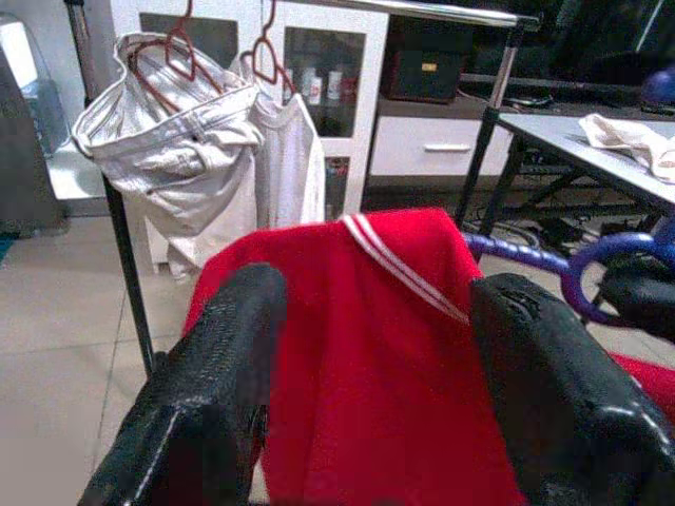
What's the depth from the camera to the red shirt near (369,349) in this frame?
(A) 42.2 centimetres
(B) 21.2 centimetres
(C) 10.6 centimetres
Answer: B
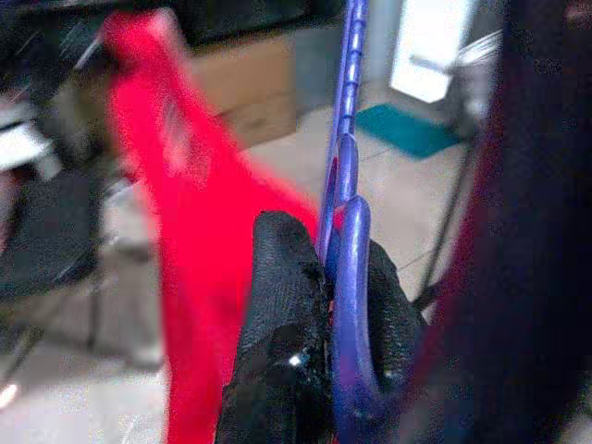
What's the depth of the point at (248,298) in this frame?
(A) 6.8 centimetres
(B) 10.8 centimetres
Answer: A
